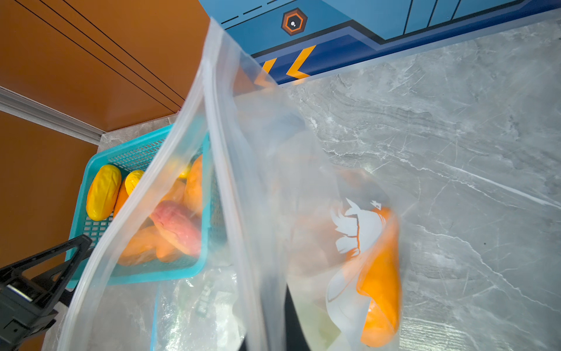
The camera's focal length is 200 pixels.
Which one is farther, camera-wise: the spot at (424, 319) or the spot at (474, 112)?
A: the spot at (424, 319) B: the spot at (474, 112)
Answer: B
From the camera's point of view, how much farther is the spot at (90, 90) than the spot at (307, 104)?
A: 0.084 meters B: 0.046 meters C: 0.154 meters
Answer: A
Which object has the greater depth, the spot at (110, 90) or the spot at (270, 293)?
A: the spot at (270, 293) B: the spot at (110, 90)
Answer: B
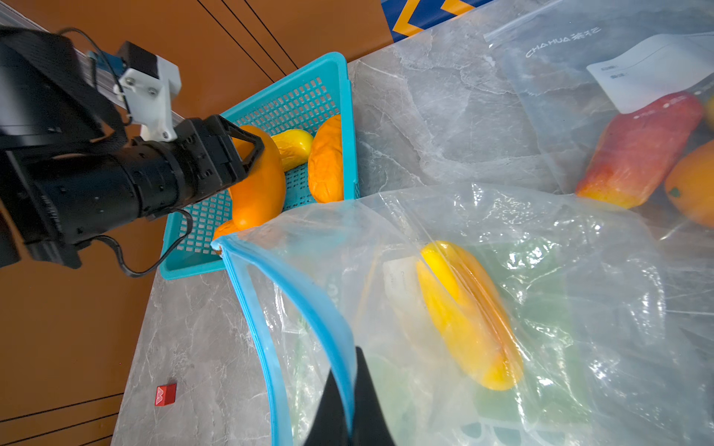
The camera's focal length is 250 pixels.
Which one is farther, camera-wise: the spot at (62, 226) or the spot at (340, 167)?
A: the spot at (340, 167) B: the spot at (62, 226)
Answer: A
Which object has the greater depth, the spot at (530, 21) or the spot at (67, 394)?
A: the spot at (67, 394) B: the spot at (530, 21)
Answer: A
